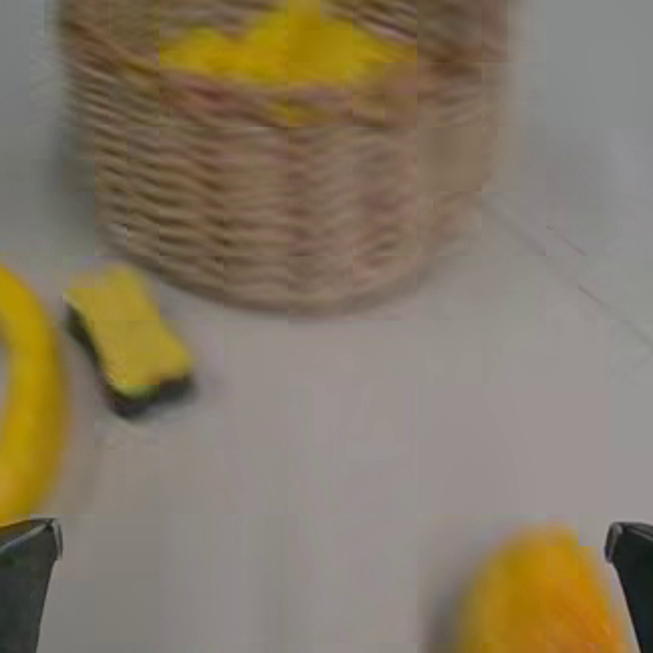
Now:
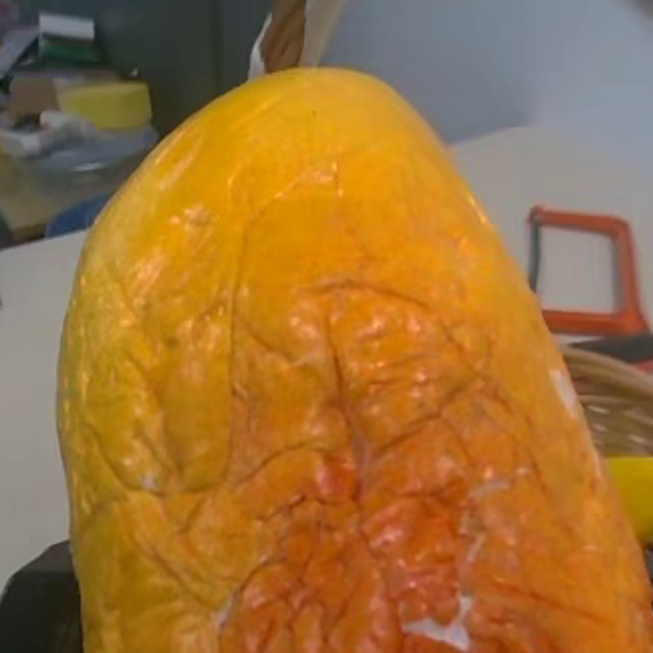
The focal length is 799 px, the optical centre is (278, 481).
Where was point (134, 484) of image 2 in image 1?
out of view
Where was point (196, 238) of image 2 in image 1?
out of view
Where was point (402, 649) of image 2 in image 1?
out of view
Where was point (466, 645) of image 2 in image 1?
out of view
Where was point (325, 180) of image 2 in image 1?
out of view
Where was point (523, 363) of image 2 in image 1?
out of view
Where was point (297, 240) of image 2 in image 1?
out of view
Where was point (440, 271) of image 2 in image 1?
out of view
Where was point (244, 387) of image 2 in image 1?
out of view
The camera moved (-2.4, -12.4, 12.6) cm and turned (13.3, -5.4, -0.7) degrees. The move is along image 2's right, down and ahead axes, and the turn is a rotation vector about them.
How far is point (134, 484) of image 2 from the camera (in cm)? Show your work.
Same point in image 1: out of view, so can't triangulate
Depth ≈ 6.0 cm
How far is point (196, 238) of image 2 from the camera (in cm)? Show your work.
Same point in image 1: out of view, so can't triangulate
Depth ≈ 6.5 cm
